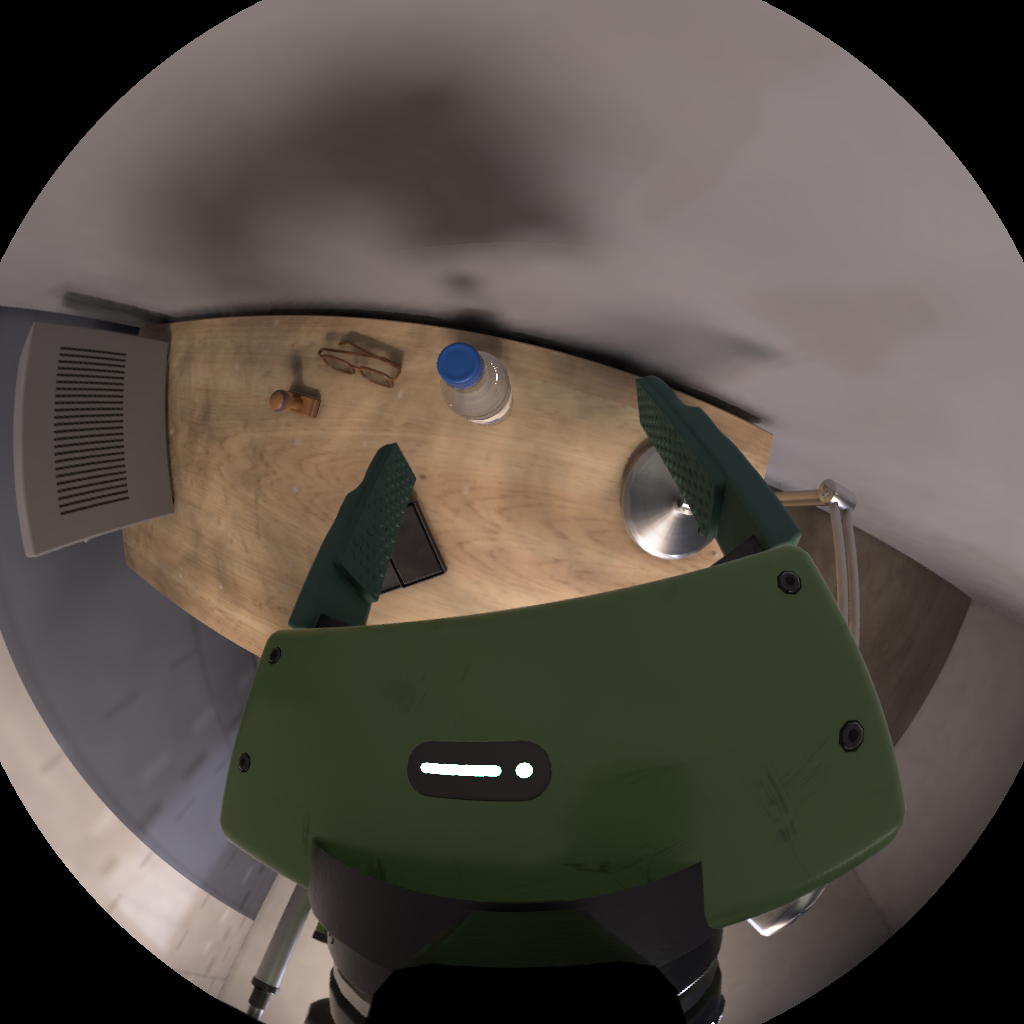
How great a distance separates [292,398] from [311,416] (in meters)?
0.042

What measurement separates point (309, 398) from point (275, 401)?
0.203ft

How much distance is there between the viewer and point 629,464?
1.435ft

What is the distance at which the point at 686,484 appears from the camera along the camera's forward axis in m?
0.094

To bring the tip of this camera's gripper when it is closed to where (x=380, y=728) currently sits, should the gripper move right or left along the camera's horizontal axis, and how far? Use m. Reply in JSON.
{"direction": "left", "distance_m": 0.021}

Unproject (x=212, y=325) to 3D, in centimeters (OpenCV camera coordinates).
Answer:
(-57.2, -35.6, 40.7)

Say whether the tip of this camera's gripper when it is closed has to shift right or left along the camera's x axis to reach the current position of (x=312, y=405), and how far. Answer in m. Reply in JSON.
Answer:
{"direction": "left", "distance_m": 0.287}

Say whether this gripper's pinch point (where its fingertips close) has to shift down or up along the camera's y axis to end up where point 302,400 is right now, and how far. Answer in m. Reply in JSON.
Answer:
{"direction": "up", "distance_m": 0.127}

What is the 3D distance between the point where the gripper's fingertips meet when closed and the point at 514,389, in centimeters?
30.9

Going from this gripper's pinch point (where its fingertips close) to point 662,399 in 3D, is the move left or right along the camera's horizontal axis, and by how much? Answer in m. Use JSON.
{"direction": "right", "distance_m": 0.051}

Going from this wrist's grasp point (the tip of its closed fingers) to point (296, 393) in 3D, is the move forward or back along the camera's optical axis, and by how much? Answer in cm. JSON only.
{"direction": "forward", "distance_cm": 27.4}

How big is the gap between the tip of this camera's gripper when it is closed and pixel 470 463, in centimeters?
30.9

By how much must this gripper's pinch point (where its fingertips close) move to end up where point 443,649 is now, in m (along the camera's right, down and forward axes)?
(-0.012, 0.056, -0.093)

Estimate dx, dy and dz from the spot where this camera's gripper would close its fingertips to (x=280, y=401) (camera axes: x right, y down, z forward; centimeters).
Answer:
(-30.6, -11.0, 22.2)

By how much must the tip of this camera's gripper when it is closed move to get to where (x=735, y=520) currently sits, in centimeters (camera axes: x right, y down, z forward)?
(5.3, 3.7, -7.0)

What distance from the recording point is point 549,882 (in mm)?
21

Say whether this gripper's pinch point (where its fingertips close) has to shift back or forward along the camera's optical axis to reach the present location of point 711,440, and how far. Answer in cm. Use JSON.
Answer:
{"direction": "back", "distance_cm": 5.8}

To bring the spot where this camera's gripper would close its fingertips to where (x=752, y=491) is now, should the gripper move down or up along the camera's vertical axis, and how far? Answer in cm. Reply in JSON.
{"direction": "down", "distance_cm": 3.0}

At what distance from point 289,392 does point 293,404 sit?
42 mm

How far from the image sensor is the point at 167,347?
0.400m
